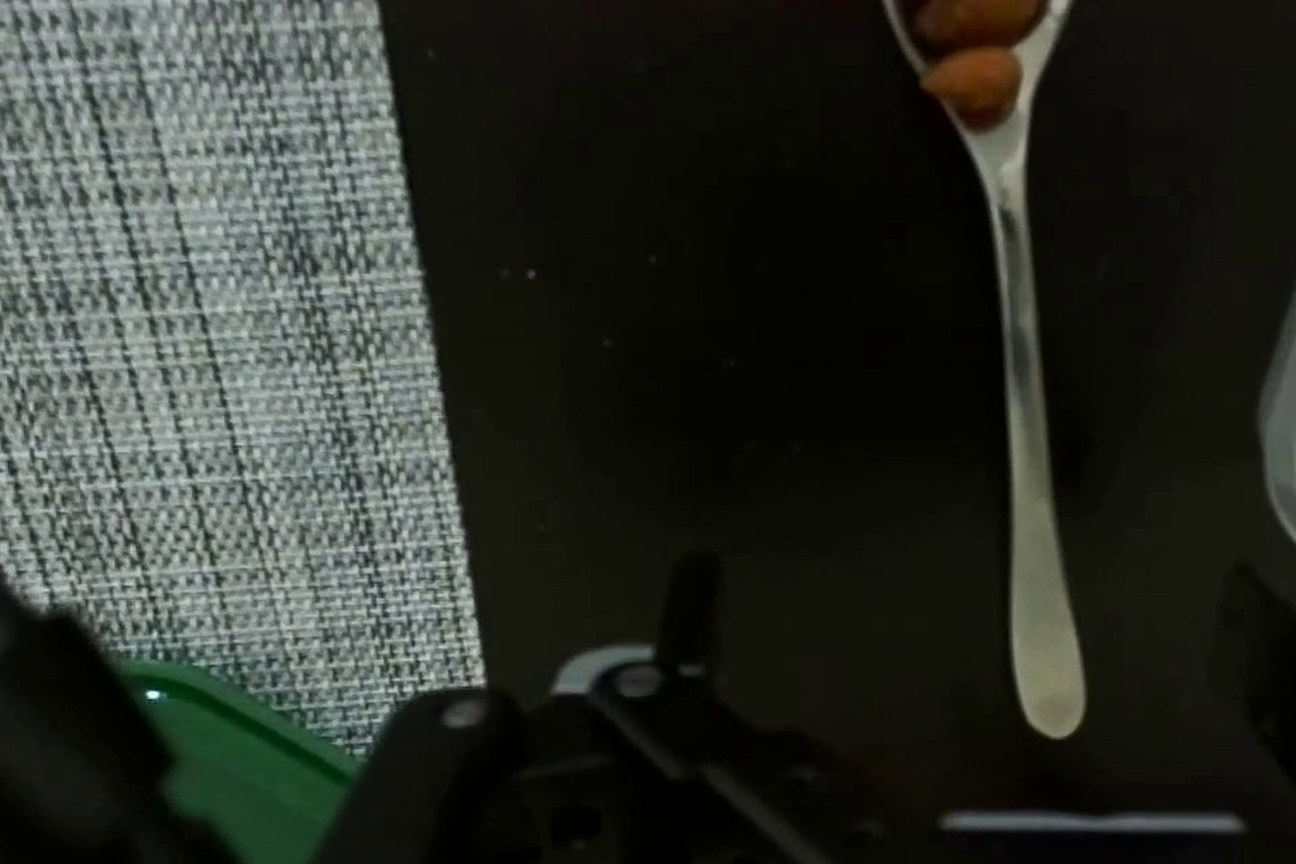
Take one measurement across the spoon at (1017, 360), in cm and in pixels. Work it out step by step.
Physical span ~ 11.6 cm
Edge pixels: (1012, 111), (1026, 717)
Span in the image = sqrt((1026 - 1012)**2 + (717 - 111)**2) = 606 px
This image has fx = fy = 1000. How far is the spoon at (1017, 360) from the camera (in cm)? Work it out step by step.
Depth = focal length * physical span / span in the image = 1000 * 11.6 / 606 = 19.1 cm
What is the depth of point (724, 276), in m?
0.17
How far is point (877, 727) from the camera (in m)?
0.20
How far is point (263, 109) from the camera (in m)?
0.16
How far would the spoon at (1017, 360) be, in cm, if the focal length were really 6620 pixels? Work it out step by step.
Depth = focal length * physical span / span in the image = 6620 * 11.6 / 606 = 126.7 cm
